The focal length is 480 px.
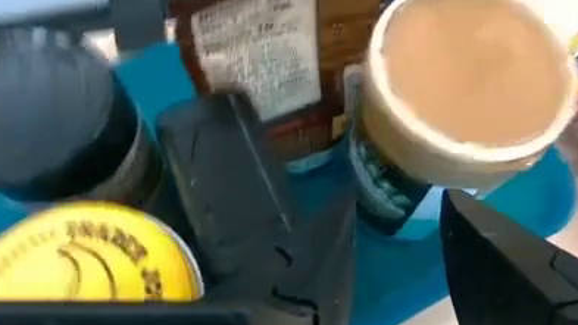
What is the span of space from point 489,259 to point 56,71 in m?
0.113

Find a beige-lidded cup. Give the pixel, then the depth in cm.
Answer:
(474, 80), 12.0 cm

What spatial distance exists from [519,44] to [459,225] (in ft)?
0.207

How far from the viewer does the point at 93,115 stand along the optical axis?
0.408 feet

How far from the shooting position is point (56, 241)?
104mm

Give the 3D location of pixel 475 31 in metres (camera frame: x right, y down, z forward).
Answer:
(0.051, -0.036, 0.123)

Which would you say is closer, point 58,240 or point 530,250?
point 530,250

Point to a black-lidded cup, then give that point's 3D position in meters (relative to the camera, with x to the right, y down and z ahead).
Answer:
(19, 115), at (-0.064, -0.012, 0.124)

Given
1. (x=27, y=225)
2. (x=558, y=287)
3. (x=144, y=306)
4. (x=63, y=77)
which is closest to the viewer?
(x=144, y=306)

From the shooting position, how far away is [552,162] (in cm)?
15.8

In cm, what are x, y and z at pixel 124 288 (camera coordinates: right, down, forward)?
(-3.1, 2.4, 10.0)

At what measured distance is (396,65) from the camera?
121mm

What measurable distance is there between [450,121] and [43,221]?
0.094 meters

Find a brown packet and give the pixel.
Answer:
(275, 36)

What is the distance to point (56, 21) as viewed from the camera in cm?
26.4

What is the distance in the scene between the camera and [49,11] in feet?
0.853

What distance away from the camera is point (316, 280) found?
0.065m

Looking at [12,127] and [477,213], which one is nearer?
[477,213]

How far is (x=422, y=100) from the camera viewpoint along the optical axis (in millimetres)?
119

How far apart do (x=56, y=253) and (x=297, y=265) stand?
0.188 ft
